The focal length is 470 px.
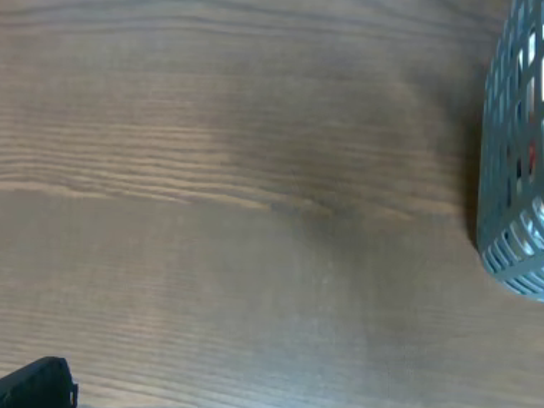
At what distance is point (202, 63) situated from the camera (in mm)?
501

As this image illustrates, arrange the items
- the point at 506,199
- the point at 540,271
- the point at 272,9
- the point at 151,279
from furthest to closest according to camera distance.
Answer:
the point at 272,9
the point at 151,279
the point at 506,199
the point at 540,271

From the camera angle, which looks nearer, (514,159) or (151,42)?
(514,159)

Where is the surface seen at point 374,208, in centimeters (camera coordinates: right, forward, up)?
(9.5, 42.7, -0.4)

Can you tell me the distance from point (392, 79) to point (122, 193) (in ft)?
0.958

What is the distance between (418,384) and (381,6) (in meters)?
0.380

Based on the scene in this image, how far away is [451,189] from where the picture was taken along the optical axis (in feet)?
1.389

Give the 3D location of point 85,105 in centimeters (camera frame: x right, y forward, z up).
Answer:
(-19.7, 50.2, 10.4)

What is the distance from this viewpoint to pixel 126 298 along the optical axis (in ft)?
1.405

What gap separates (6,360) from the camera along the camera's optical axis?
0.423 m

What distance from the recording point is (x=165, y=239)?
44.2cm

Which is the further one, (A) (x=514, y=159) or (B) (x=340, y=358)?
(B) (x=340, y=358)

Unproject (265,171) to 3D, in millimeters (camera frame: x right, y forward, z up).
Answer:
(-6, 452, 31)

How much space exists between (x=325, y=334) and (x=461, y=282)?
12.7 cm

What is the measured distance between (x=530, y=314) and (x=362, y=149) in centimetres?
20.7

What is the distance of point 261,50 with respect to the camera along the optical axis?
0.497 metres

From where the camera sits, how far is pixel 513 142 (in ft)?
0.931

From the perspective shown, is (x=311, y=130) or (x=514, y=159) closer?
(x=514, y=159)

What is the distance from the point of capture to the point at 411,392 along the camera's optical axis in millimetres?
373

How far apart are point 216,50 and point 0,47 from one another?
0.250 metres

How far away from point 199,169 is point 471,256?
0.874 feet

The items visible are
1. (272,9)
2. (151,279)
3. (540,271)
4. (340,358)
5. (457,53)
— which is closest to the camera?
(540,271)

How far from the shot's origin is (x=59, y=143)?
0.490 meters
